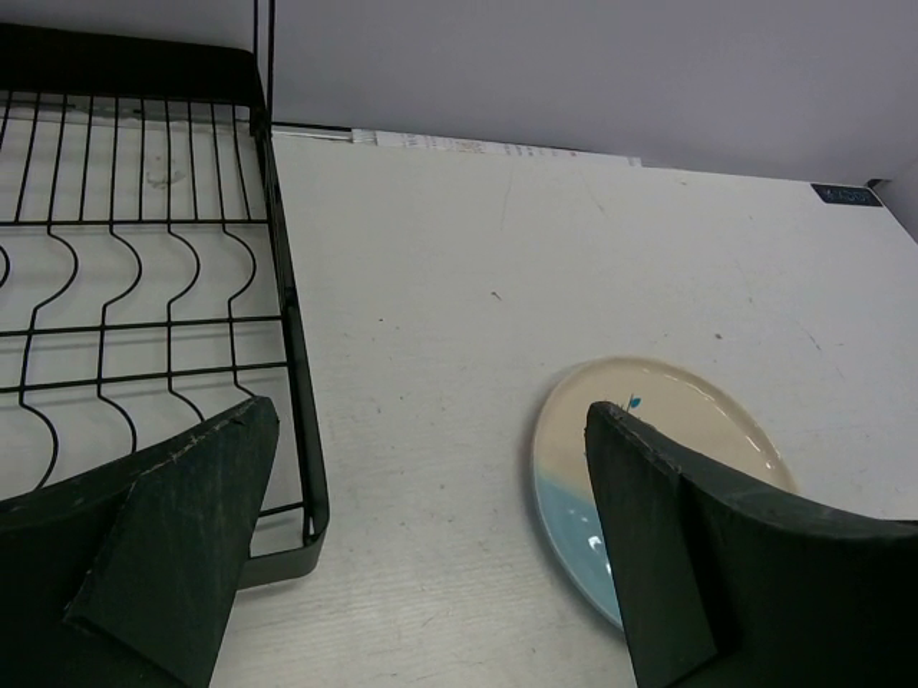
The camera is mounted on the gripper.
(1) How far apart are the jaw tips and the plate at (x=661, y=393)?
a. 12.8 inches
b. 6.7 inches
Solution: a
